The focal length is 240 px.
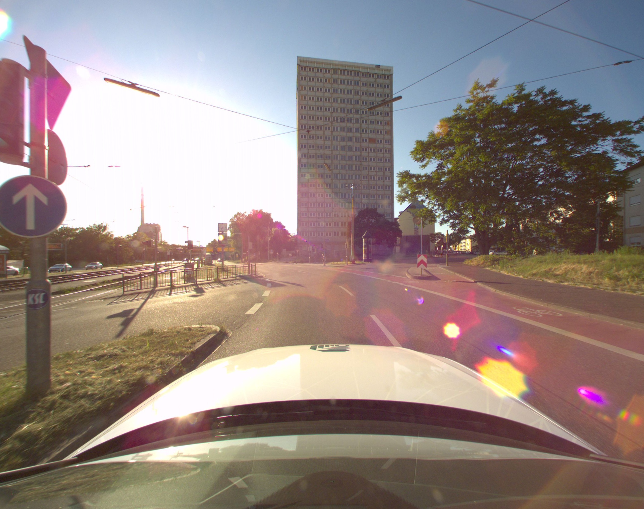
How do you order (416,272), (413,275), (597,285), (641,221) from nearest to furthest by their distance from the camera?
(597,285), (413,275), (416,272), (641,221)

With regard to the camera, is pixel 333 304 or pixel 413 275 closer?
pixel 333 304

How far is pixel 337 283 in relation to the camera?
41.3 ft

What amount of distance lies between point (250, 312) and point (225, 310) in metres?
0.98

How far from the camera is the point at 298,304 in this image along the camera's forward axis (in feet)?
24.5

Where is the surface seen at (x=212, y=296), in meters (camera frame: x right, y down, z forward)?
(-4.63, 1.74, 9.78)

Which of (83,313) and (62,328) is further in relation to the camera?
(83,313)

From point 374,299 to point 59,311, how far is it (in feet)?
34.5

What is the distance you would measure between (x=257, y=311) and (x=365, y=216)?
53881 mm

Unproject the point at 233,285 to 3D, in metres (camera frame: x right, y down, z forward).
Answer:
(-5.06, 1.75, 13.09)

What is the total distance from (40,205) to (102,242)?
99955 millimetres

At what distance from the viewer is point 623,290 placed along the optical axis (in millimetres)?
7302

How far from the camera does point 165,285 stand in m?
13.0

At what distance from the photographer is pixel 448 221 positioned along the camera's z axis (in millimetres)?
34172

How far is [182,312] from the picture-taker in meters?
6.98

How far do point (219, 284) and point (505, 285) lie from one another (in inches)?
549

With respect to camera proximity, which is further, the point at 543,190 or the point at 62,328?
the point at 543,190

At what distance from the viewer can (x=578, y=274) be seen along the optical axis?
374 inches

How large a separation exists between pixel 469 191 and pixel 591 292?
584 inches

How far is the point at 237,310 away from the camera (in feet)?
23.0

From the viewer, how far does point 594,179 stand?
2094cm

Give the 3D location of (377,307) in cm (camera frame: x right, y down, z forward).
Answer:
(145, 153, 690)

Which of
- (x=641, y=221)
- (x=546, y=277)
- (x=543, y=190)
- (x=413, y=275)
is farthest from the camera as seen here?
(x=641, y=221)
